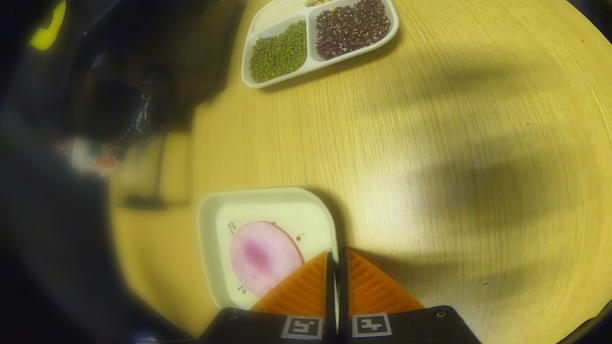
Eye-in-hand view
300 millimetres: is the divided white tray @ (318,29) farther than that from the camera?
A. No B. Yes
A.

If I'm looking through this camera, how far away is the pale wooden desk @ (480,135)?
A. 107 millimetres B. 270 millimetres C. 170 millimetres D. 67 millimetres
A.

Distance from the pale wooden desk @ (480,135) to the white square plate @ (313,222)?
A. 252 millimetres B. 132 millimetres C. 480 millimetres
B.

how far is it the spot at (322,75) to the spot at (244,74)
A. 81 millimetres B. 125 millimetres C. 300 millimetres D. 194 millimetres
A.

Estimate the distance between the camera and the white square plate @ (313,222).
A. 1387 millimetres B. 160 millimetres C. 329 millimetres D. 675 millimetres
B.

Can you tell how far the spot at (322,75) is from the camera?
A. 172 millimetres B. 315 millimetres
A.

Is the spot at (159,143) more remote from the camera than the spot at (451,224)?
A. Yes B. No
A.

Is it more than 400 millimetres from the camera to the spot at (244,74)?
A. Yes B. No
B.

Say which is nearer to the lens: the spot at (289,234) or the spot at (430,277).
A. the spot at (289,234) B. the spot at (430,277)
B.

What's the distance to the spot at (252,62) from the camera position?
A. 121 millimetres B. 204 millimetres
B.

